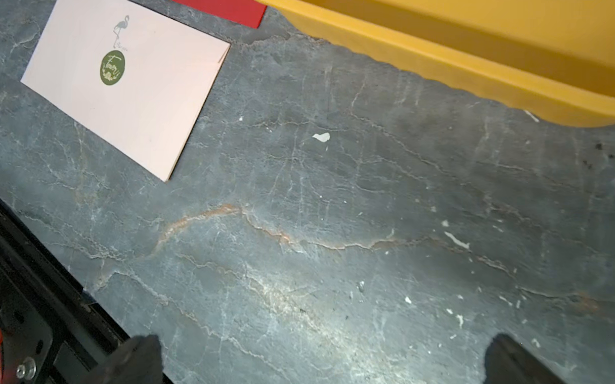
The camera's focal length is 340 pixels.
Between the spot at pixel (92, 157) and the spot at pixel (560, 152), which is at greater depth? spot at pixel (92, 157)
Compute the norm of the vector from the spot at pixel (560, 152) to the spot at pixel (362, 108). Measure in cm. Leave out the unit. 10.8
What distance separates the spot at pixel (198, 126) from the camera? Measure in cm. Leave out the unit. 25.9
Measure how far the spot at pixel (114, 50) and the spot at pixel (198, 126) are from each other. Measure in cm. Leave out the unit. 12.1
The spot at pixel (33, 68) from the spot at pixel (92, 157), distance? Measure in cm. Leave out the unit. 13.2
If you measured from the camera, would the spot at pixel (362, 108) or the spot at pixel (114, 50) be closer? spot at pixel (362, 108)
